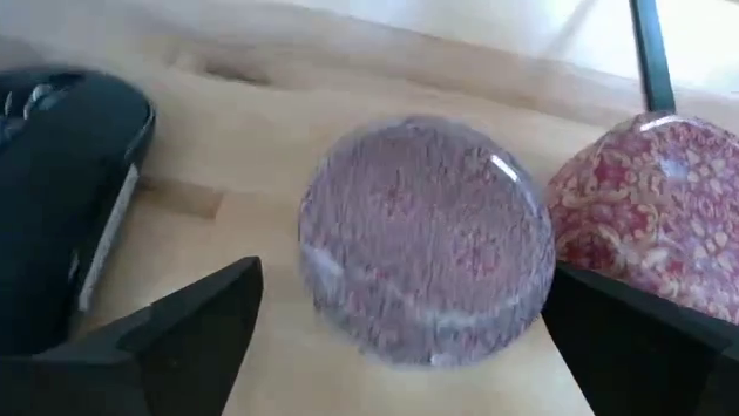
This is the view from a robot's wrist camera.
Compute the norm of the vector from the spot at column 379, row 308 to the spot at column 664, row 226. Use cm. A rough figure will do.
=> 7
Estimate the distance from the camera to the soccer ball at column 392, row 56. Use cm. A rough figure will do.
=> no soccer ball in view
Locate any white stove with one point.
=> no white stove visible
